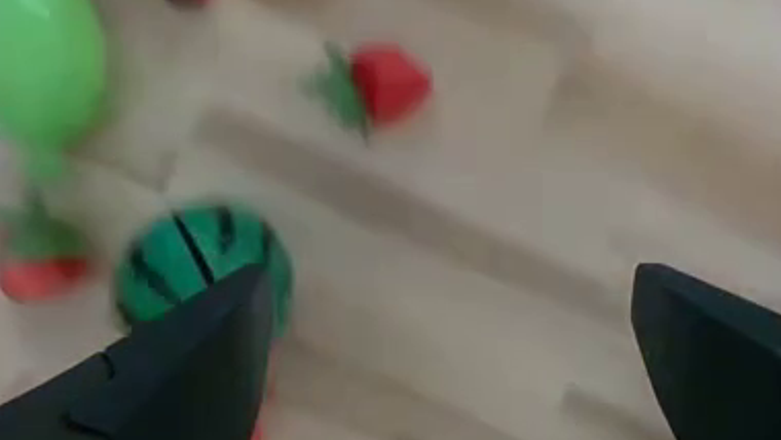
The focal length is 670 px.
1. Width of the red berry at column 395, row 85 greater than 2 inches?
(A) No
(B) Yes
(A)
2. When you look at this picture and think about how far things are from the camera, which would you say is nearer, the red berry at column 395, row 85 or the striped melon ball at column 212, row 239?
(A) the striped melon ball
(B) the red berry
(A)
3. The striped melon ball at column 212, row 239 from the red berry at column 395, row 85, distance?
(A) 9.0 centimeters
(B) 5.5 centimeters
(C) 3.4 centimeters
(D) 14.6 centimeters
(A)
